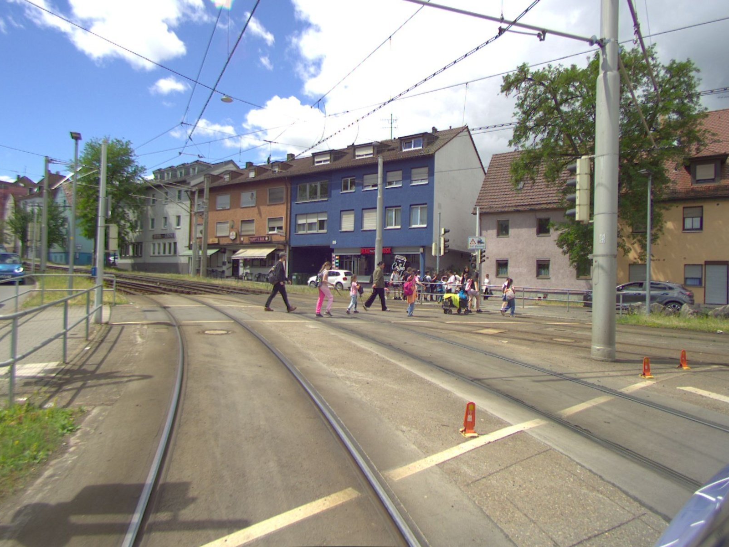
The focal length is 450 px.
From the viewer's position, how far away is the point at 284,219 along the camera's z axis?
41900mm

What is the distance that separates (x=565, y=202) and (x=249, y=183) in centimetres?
2912

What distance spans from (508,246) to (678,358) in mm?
23059

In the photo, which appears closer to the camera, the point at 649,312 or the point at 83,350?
the point at 83,350

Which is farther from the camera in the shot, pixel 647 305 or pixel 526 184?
pixel 526 184

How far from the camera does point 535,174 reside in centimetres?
2700

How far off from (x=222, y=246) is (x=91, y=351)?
1586 inches

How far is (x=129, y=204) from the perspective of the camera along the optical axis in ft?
169

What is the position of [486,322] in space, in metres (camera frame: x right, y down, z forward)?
(3.36, 1.29, 12.62)

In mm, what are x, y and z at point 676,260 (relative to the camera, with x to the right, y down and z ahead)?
(17032, -688, 25457)

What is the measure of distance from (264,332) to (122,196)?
51.2 metres

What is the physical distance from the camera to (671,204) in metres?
23.1

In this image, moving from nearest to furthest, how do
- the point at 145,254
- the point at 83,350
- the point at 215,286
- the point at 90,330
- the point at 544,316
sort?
the point at 83,350 → the point at 90,330 → the point at 544,316 → the point at 215,286 → the point at 145,254

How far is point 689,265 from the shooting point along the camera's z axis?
25.2 metres

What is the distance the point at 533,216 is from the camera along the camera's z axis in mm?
29609

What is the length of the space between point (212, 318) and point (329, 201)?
28.8 meters

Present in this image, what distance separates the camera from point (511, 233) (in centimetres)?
3037

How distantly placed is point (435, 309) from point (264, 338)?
9350 millimetres

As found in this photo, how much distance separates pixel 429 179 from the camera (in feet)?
110

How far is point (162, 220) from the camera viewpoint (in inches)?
2086

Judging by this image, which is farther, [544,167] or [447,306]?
[544,167]

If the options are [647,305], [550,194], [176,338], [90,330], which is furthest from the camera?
[550,194]

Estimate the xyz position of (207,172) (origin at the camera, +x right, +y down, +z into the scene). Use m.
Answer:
(-17.18, -10.57, 48.76)
